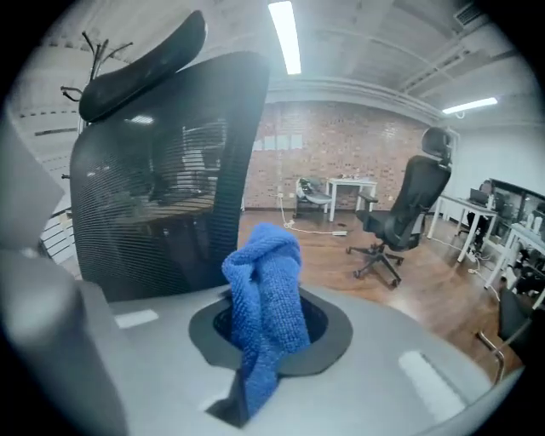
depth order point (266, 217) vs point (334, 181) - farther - point (266, 217)
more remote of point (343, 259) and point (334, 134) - point (334, 134)
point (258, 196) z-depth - 2.8 meters
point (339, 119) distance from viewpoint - 2.0 meters
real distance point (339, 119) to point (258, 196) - 2.4 meters
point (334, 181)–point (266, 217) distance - 1.4 meters
